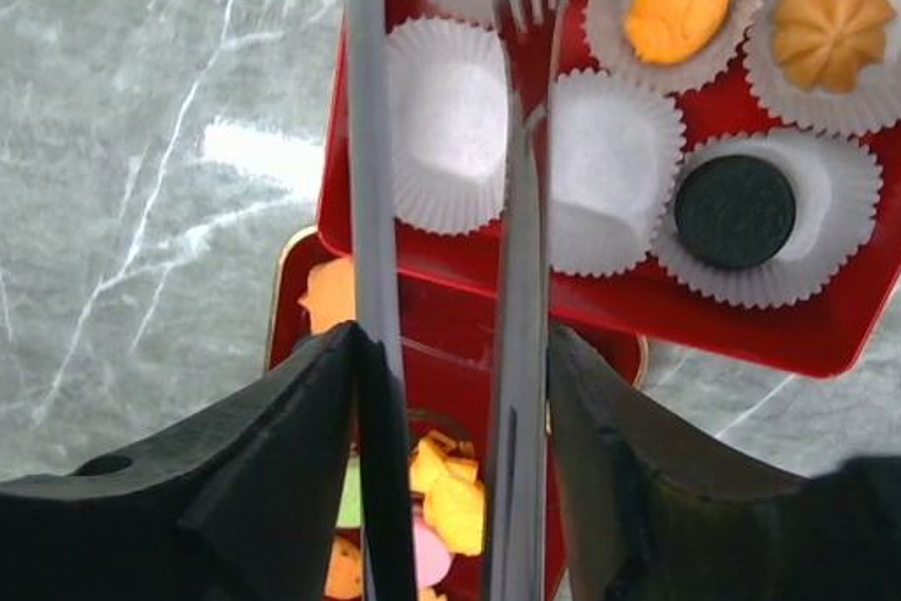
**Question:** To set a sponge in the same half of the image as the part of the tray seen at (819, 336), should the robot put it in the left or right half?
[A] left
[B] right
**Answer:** B

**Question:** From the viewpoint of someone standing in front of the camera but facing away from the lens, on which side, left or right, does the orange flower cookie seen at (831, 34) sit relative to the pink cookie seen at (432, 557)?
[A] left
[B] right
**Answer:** B

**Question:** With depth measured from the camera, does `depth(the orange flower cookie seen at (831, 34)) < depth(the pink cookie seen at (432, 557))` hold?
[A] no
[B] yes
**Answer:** B

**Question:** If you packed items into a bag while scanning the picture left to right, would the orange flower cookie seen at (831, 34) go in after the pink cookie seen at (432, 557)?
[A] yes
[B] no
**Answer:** A

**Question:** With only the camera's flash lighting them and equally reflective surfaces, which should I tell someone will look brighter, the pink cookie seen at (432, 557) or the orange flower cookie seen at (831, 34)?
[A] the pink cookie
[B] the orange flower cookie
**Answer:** B

